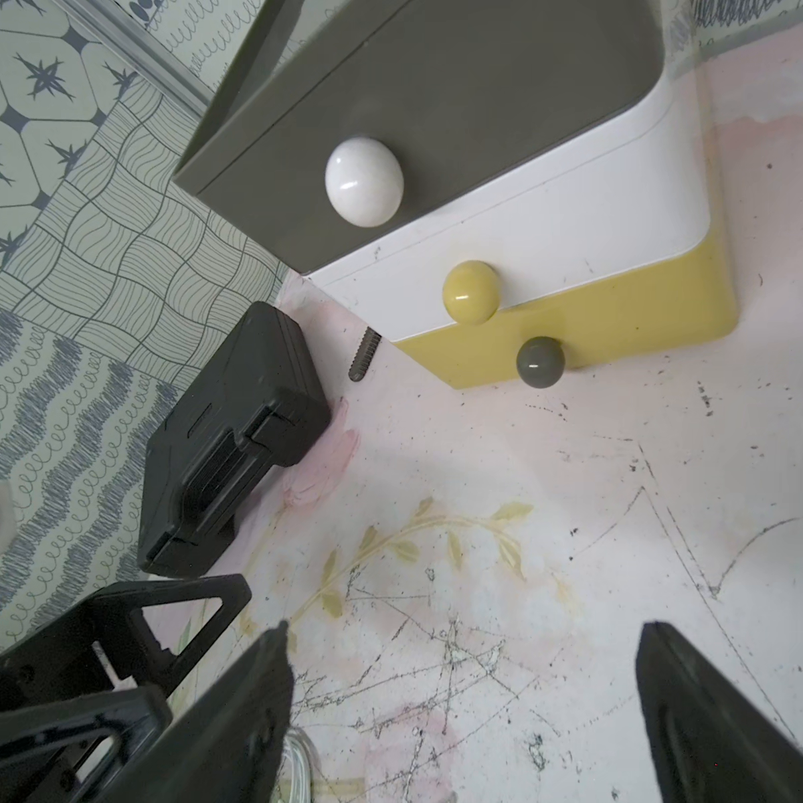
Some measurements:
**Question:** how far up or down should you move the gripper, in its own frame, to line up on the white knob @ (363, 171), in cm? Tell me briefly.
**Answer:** 8.2 centimetres up relative to the gripper axis.

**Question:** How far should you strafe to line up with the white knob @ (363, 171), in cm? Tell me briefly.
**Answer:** Should be 3.6 centimetres left.

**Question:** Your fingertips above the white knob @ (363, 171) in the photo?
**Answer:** No.

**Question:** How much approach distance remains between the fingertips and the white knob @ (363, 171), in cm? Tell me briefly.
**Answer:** The white knob @ (363, 171): 11.1 centimetres.

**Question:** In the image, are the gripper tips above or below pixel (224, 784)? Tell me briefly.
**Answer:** The gripper tips appear above pixel (224, 784) in the image.

